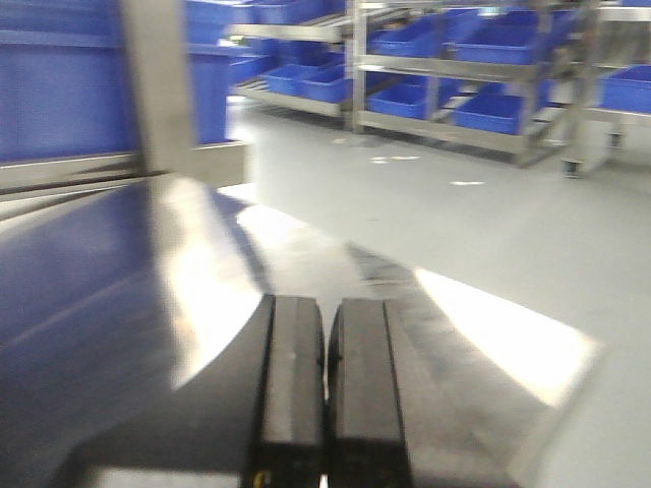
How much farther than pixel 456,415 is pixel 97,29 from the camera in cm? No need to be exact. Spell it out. Fifty-nine centimetres
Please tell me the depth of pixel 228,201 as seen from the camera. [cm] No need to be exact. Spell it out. Sixty-two centimetres
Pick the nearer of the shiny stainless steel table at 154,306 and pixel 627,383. The shiny stainless steel table at 154,306
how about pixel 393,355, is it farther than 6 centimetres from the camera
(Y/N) Y
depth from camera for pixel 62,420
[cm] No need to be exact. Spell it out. Twenty-eight centimetres
